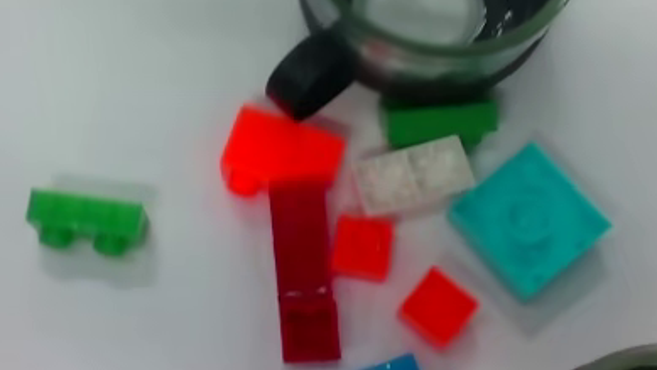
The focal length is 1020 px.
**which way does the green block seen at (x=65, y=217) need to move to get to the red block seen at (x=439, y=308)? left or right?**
Right

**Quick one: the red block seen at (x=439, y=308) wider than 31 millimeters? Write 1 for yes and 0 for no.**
0

